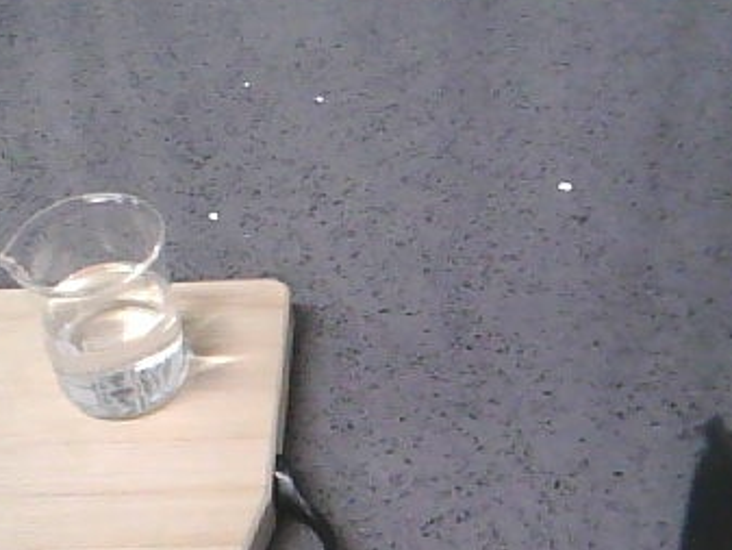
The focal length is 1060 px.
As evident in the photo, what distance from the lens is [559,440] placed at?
0.358m

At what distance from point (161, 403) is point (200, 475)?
0.033 metres

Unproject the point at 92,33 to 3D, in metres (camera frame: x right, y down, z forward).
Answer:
(-0.157, -0.138, 0.598)

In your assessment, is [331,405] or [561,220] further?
[561,220]

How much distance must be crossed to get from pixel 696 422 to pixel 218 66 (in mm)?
318

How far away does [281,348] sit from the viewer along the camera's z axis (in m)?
0.373

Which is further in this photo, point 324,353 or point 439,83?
point 439,83

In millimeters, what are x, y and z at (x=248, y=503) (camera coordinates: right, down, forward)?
(-36, 69, 324)

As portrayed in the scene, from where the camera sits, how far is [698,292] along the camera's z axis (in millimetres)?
408

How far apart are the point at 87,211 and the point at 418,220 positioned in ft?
0.513

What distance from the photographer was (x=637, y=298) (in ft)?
1.335

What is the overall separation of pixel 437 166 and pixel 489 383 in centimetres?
13.3

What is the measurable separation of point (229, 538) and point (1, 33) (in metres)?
0.401

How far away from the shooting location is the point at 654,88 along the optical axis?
515mm

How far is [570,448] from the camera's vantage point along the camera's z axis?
356 mm

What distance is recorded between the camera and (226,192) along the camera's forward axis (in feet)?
1.563

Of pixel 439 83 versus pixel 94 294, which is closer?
pixel 94 294

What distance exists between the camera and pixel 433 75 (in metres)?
0.540

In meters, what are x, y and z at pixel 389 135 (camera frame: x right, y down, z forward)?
(0.011, -0.066, 0.500)

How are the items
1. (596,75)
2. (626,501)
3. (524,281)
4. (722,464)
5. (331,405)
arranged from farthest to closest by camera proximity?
(596,75), (524,281), (331,405), (626,501), (722,464)

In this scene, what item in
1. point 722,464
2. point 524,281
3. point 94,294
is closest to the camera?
point 722,464

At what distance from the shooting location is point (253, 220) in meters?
0.459
